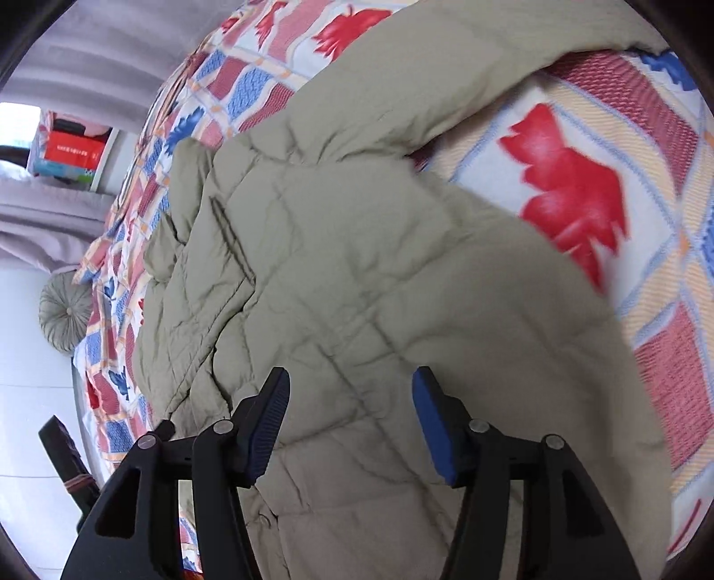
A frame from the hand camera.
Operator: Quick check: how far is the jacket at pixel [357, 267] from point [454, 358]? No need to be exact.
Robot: about 3 inches
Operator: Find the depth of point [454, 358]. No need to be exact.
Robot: about 5 inches
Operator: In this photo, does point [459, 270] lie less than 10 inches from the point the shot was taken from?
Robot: yes
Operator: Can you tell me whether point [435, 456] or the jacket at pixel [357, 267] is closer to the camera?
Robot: point [435, 456]
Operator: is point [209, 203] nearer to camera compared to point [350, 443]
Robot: no
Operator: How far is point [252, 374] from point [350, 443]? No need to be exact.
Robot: about 4 inches
